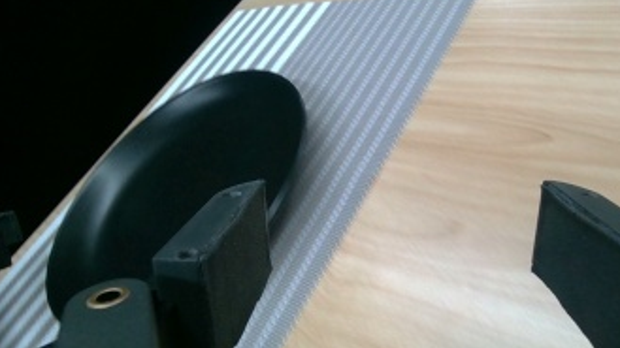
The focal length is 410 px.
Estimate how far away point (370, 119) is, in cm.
26.8
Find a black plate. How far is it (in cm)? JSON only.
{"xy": [217, 140], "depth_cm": 32.4}
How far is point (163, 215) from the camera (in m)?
0.30
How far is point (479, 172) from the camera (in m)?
0.21
